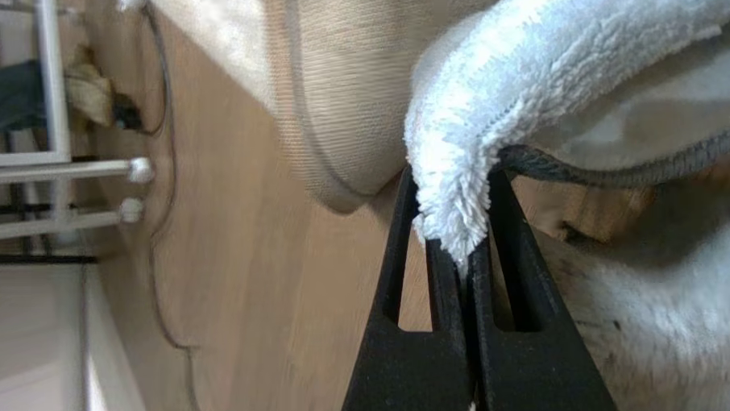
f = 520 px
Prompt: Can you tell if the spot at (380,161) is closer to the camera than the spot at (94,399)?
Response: yep

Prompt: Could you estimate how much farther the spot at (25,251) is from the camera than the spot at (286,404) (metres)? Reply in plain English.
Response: Behind the spot at (286,404), at a greater camera distance, sits the spot at (25,251), by 0.92 metres.

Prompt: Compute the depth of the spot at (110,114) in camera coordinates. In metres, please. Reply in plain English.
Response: The range from the camera to the spot at (110,114) is 1.27 metres.

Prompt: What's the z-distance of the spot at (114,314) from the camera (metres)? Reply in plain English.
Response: The spot at (114,314) sits 1.52 metres from the camera.

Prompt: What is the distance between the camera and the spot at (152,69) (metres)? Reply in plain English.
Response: Measured from the camera, the spot at (152,69) is 1.03 metres away.

